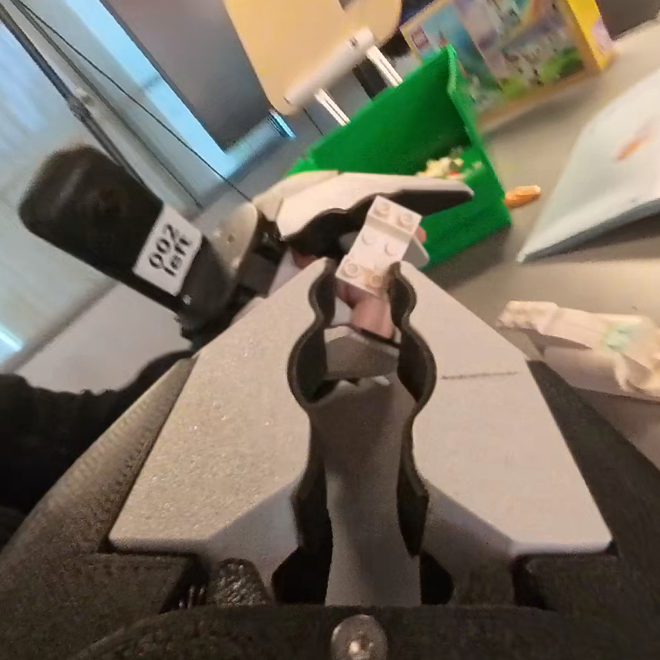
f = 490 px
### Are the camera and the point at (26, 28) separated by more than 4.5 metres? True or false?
false

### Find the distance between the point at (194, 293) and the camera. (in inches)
~10.3 inches

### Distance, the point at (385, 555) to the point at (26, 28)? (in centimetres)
~329.5 centimetres

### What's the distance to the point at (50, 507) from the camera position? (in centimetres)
~7.3 centimetres

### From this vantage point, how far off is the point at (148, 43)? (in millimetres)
~1466 millimetres

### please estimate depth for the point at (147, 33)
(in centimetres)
~146.2 centimetres

